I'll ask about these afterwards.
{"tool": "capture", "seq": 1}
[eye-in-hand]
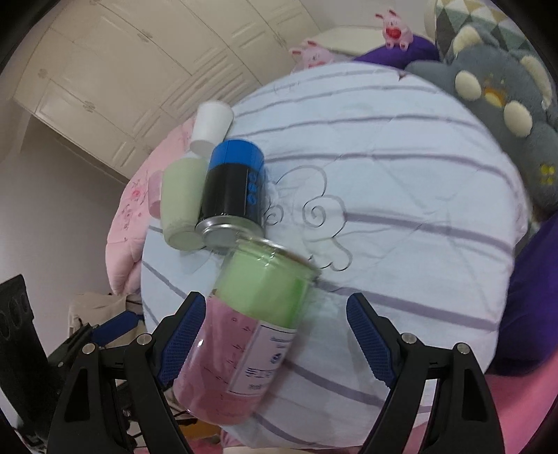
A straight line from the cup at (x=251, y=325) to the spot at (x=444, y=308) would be 12.3 cm long.
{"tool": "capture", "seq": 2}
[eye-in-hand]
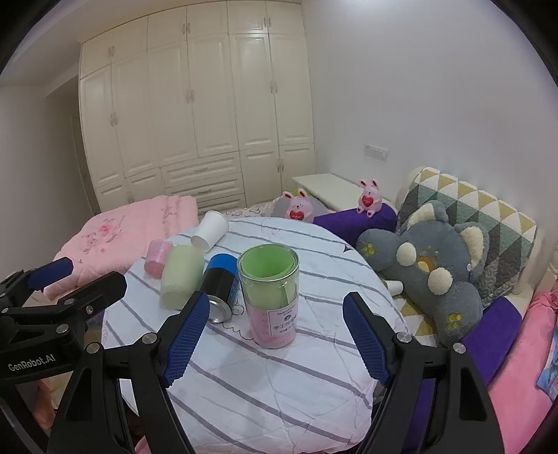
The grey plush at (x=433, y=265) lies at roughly 59.9 cm from the camera.
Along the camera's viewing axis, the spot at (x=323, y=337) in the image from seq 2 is 27.7 cm out.
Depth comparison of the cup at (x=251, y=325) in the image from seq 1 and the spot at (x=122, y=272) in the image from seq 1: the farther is the spot at (x=122, y=272) in the image from seq 1.
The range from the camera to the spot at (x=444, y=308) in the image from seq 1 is 10.2 cm.
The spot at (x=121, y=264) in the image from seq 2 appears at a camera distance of 78.8 cm.
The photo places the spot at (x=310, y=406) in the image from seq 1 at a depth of 12.0 cm.
